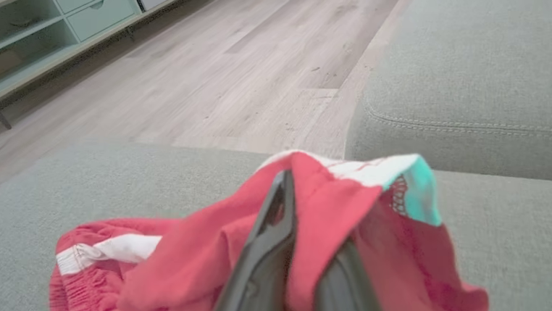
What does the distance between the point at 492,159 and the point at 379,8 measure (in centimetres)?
151.2

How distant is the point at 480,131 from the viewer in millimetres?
371

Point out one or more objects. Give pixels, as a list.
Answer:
- red shorts [172,267]

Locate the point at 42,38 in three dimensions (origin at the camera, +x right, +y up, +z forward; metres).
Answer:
(-1.242, 0.621, 1.936)

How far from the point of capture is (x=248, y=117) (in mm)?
1199

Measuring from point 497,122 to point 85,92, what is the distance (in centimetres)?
189.6

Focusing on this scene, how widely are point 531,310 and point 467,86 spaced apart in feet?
0.954

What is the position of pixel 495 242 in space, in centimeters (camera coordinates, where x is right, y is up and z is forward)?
(14.0, -5.6, 22.0)

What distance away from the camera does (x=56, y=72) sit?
216.0 centimetres

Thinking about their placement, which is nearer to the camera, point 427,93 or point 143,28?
point 427,93

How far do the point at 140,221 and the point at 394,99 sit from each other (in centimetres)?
32.4

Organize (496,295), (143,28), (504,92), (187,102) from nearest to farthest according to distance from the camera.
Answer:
(496,295)
(504,92)
(187,102)
(143,28)

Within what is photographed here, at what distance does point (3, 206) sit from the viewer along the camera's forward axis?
429 millimetres

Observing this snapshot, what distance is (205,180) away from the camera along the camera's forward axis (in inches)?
14.30

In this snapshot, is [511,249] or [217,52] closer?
[511,249]

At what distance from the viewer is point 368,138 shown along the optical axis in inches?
17.81

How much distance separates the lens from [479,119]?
376 millimetres

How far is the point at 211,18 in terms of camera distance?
90.88 inches
